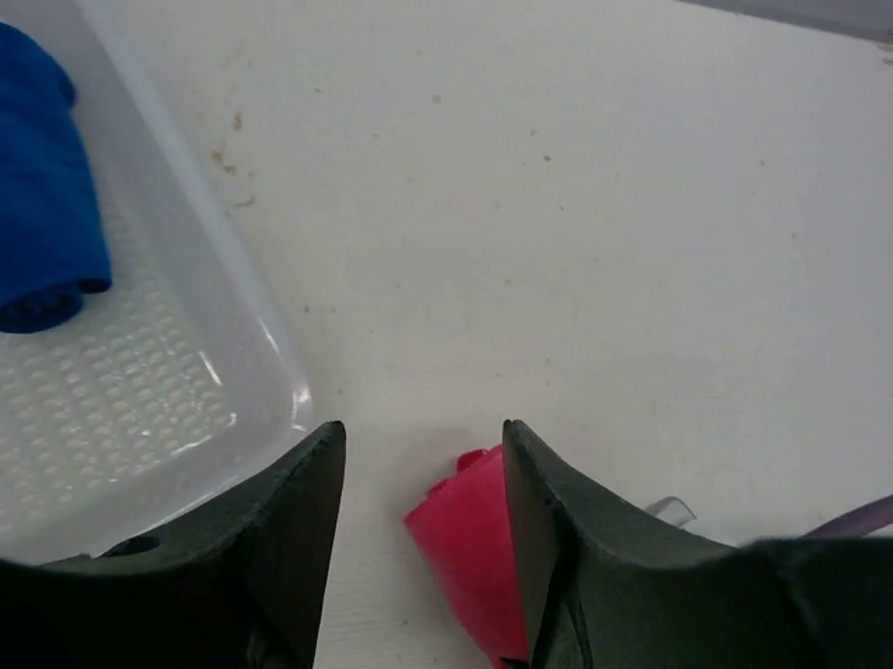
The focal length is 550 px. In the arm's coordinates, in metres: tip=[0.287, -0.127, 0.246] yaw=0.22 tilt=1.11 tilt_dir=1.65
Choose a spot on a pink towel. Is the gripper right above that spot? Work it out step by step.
Pink towel: pixel (461, 530)
Where the gripper would land: (343, 456)
Gap right in the picture ≈ 0.062 m
Gap up in the picture ≈ -0.044 m
Picture right, in the arm's axes = (cos(yaw), sin(yaw)) = (cos(0.22), sin(0.22)) = (0.976, 0.218)
Picture up, in the arm's axes = (-sin(yaw), cos(yaw)) = (-0.218, 0.976)
Move = gap right × picture right + gap up × picture up = 0.062 × (0.976, 0.218) + (-0.044) × (-0.218, 0.976) = (0.070, -0.029) m
Goal = tip + move = (0.287, -0.127) + (0.070, -0.029) = (0.357, -0.156) m
Length of the move = √(0.070² + (-0.029)²) = 0.076 m
Lined up (within 0.02 m)? 0.076 ≥ 0.02, so no
